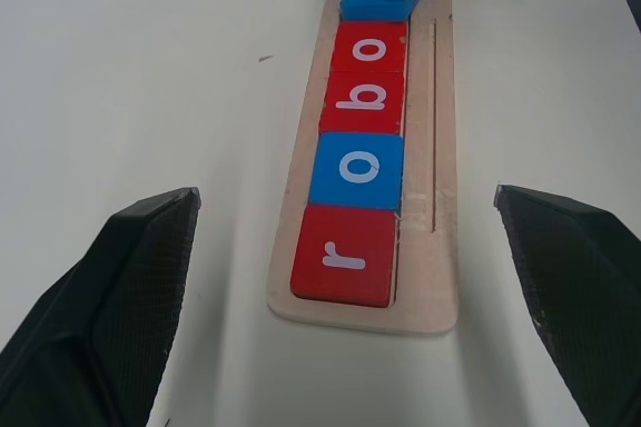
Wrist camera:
1. Estimate the blue tile seen at x=356, y=165's real width, not how big it looks in the image. Measure in centimetres. No need to be exact.
3 centimeters
2. What is the distance between the camera and the blue tile seen at x=356, y=165? Measure in centimetres. No need to be exact.
14 centimeters
